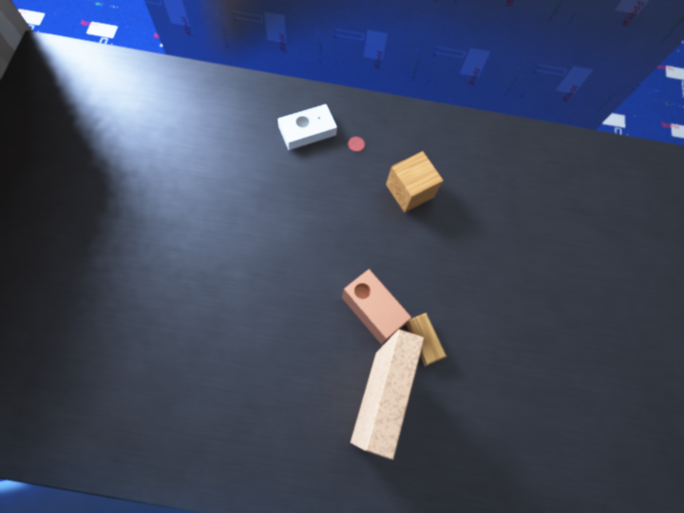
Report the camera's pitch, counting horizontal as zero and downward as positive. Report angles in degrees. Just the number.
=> 70
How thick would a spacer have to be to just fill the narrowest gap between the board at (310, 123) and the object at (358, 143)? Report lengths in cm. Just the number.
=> 2
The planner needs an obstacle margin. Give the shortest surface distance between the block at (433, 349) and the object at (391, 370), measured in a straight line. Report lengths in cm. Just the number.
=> 3
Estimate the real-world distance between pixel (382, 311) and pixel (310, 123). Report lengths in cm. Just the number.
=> 29
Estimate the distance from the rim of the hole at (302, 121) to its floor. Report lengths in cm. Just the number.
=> 1
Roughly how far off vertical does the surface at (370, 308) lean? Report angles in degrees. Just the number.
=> 90
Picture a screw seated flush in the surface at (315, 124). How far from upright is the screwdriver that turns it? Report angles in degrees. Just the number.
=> 1
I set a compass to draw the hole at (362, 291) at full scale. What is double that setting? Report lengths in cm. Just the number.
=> 2
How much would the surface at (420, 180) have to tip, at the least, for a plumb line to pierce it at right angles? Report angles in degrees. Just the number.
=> 0
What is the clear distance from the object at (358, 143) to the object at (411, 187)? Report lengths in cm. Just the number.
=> 6
